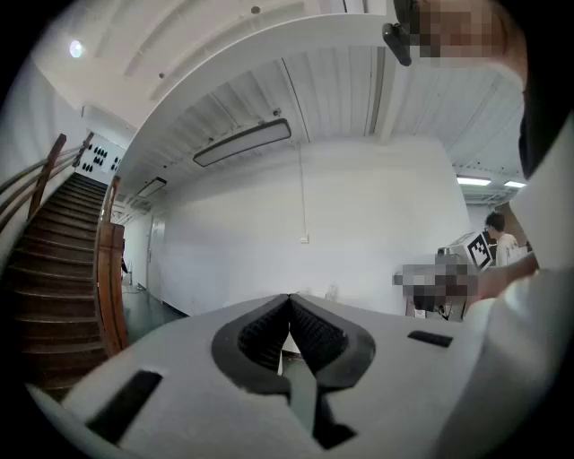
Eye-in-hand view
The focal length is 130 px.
**Need the farther of the surface at (271, 214) and the surface at (202, 255) from the camera.**
the surface at (202, 255)

**Which of these two is further from the camera: the surface at (349, 244), the surface at (218, 272)?**
The surface at (218, 272) is farther.

**Give me the range from the camera to the surface at (270, 247). A rough figure will do.**
About 5ft.

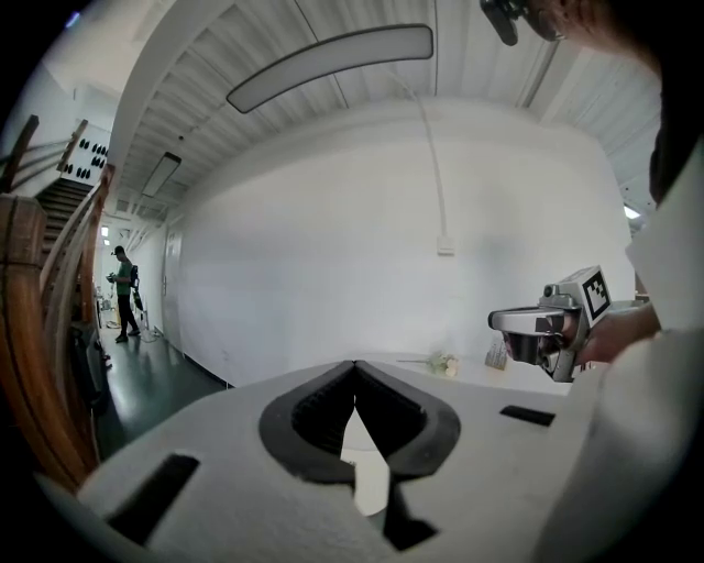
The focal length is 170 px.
**Need the farther of the surface at (288, 282) and the surface at (475, 348) from the camera.**
the surface at (288, 282)

**Give me the range from the camera to the surface at (279, 181). A rough figure will do.**
About 4ft.

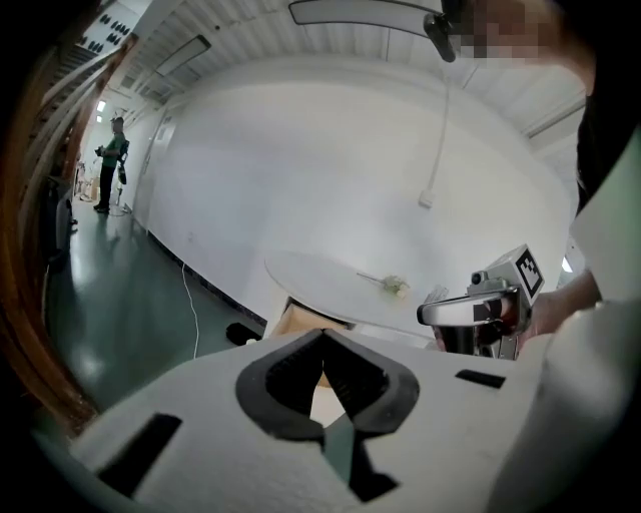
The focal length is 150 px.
**Need the farther of the surface at (446, 304) and the surface at (385, 289) from the camera.**
the surface at (385, 289)

**Give me the range from the camera to the surface at (235, 127). A rough figure will do.**
About 3ft.

